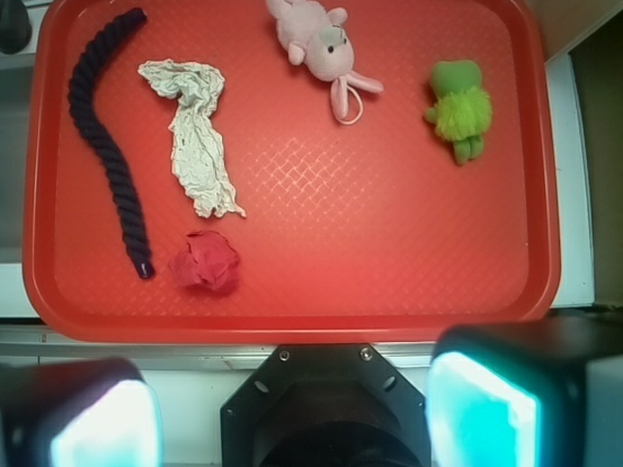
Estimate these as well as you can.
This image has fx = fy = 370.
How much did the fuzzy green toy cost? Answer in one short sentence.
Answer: I can't tell its price from the photo.
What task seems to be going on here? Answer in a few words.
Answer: Picking up objects from a tray
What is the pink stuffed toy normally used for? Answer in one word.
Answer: Play
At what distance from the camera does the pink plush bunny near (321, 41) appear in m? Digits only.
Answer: 0.26
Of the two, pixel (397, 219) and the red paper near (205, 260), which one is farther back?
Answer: pixel (397, 219)
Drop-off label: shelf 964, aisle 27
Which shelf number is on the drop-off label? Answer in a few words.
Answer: Shelf 964
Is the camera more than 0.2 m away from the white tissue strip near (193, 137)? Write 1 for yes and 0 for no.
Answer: 1
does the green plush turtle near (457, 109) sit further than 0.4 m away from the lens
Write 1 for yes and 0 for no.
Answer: 0
